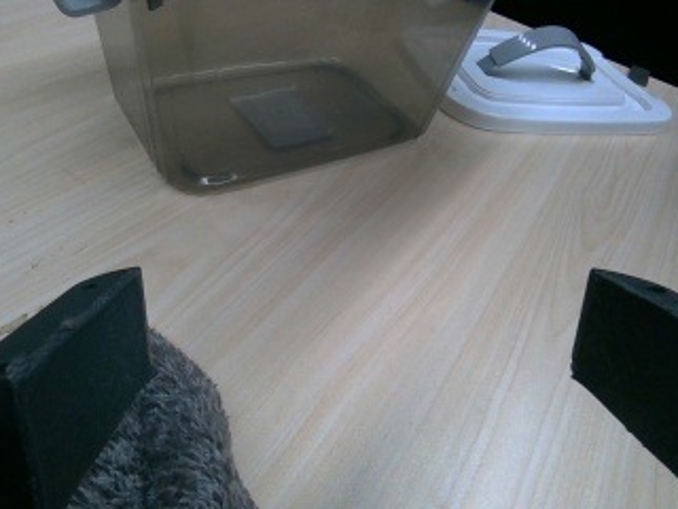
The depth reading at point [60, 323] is 2.6 in.
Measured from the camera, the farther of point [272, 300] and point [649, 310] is point [272, 300].
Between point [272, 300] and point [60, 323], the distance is 6.1 in.
